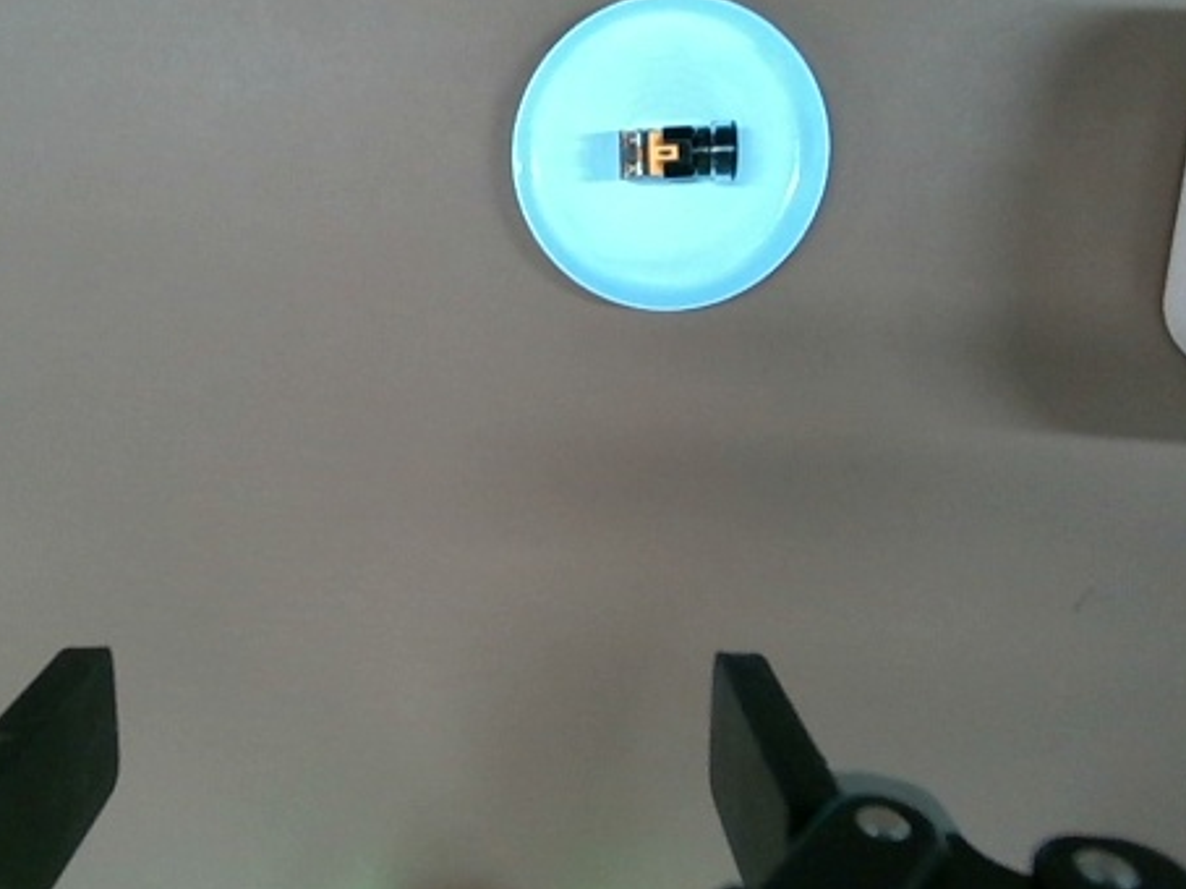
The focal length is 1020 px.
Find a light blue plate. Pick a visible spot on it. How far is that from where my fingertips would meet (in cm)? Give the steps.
Where the fingertips would meet: pixel (415, 708), depth ≈ 16.4 cm
Light blue plate: pixel (659, 58), depth ≈ 59.8 cm
Forward = object depth − fingertip depth = 59.8 − 16.4 = 43.4 cm
Right of the fingertips ≈ 11.7 cm
Down from the fingertips ≈ -21.9 cm
Distance = √(forward² + right² + down²) = √(43.4² + 11.7² + (-21.9)²) = 50.0 cm
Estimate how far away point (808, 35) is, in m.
0.600
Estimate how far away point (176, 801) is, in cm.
69.9
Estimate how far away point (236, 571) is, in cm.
67.0
